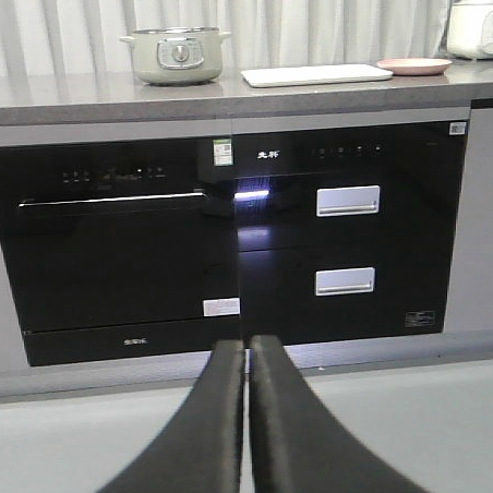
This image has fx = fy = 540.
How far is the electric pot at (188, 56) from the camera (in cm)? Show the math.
True size ≈ 23.3 cm
Endpoints: (132, 56), (220, 56)
Apparent size = 220 - 132 = 88 px
Depth = focal length × true size / apparent size = 540 × 23.3 / 88 = 143.0 cm
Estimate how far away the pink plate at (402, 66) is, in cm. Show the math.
True size ≈ 18.6 cm
Endpoints: (377, 66), (448, 66)
Apparent size = 448 - 377 = 71 px
Depth = focal length × true size / apparent size = 540 × 18.6 / 71 = 141.5 cm
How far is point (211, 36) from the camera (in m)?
1.415
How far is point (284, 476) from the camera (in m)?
0.069
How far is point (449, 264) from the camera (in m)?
1.494
